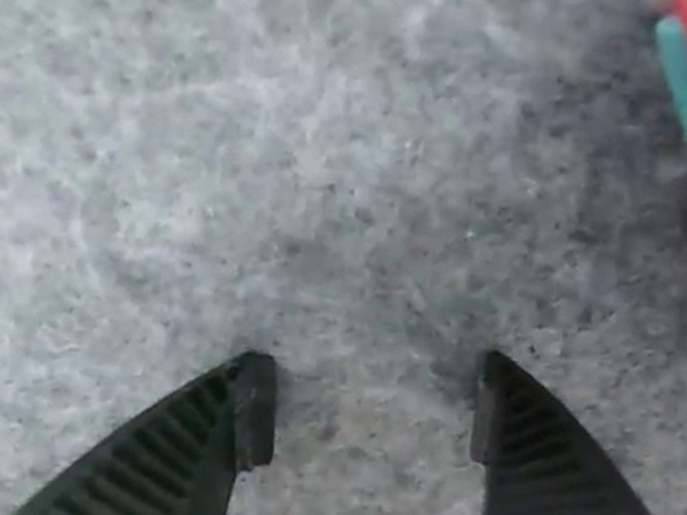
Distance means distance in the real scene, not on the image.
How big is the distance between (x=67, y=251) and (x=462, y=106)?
3.35 inches

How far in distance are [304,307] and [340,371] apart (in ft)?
0.055

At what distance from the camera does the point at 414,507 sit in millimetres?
176

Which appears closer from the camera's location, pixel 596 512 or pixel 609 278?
pixel 596 512

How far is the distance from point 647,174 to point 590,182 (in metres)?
0.011

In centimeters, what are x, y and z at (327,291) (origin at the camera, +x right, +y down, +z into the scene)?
(-0.3, 0.7, 15.7)

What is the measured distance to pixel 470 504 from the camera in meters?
0.176

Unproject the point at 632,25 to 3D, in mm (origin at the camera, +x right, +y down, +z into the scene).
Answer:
(54, -43, 141)

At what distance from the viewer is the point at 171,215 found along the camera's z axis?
149 mm

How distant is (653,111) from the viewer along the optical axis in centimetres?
14.7

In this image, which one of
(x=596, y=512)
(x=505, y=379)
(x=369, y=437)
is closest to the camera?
(x=596, y=512)

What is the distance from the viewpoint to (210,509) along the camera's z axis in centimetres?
11.1

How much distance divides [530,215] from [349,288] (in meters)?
0.040

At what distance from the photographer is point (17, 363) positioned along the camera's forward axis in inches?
6.19

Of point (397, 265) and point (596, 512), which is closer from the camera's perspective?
point (596, 512)

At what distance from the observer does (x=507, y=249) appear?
155 millimetres

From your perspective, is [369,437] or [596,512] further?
[369,437]

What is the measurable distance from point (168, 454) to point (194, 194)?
0.195ft

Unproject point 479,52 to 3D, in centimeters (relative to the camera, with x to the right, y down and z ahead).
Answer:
(2.6, -3.9, 14.1)

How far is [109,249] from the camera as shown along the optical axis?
0.150 m

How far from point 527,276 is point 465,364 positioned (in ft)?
0.077

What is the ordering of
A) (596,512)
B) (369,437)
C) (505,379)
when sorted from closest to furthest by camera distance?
(596,512) → (505,379) → (369,437)

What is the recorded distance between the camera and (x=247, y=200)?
149 millimetres
